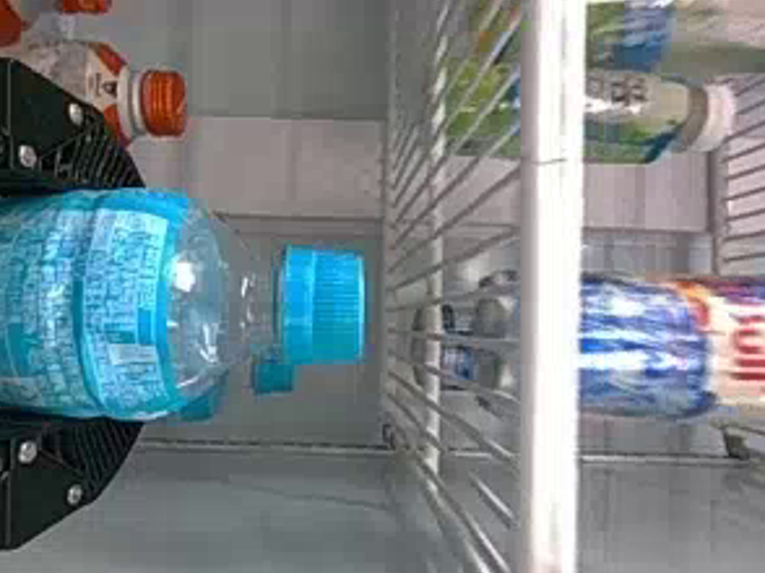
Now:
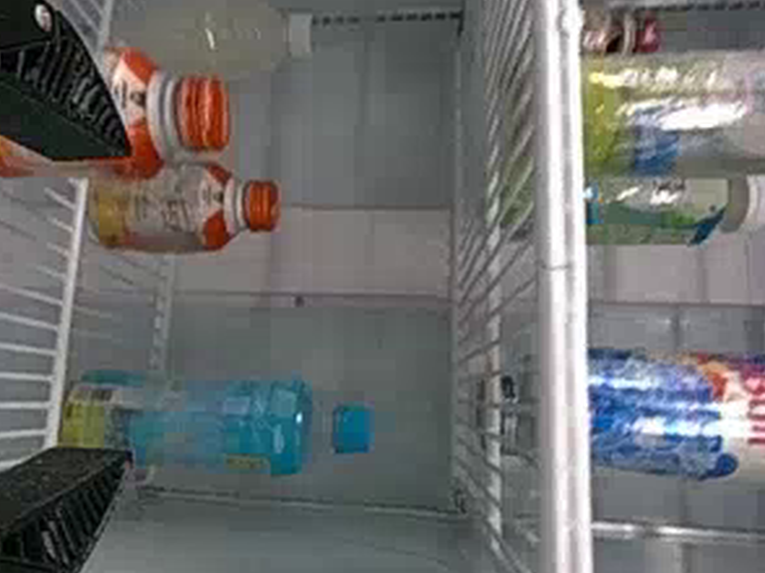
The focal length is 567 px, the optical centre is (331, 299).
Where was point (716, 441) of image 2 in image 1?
[697, 377]
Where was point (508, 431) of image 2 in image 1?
[448, 365]
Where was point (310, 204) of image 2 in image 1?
[222, 112]
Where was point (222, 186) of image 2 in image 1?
[114, 75]
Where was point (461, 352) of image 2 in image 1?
[393, 280]
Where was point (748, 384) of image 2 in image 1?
[734, 311]
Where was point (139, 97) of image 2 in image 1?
out of view
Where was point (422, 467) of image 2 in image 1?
[348, 402]
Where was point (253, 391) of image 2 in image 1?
hidden
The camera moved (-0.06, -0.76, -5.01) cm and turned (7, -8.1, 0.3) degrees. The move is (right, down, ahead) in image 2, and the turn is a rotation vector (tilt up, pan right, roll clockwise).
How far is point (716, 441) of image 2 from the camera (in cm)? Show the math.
Same point in image 1: (697, 377)
Lens distortion: small
Corrected for the turn = (697, 377) rotated by (-7, 8.1, -0.3) degrees = (836, 460)
Parallax in x = 836 - 716 = 120 px
Pixels from centre = 836 - 331 = 505 px
Depth = (focal length * move right - pixels from centre * move ahead) / parallax = (567 * (-0.06) - 505 * (-5.01)) / 120 = (-34.02 - (-2530.05)) / 120 = 2496.03 / 120 = 20.8 cm
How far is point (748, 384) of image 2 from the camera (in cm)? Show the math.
Same point in image 1: (734, 311)
Lens distortion: small
Corrected for the turn = (734, 311) rotated by (-7, 8.1, -0.3) degrees = (875, 384)
Parallax in x = 875 - 748 = 127 px
Pixels from centre = 875 - 331 = 544 px
Depth = (focal length * move right - pixels from centre * move ahead) / parallax = (567 * (-0.06) - 544 * (-5.01)) / 127 = (-34.02 - (-2725.44)) / 127 = 2691.42 / 127 = 21.2 cm
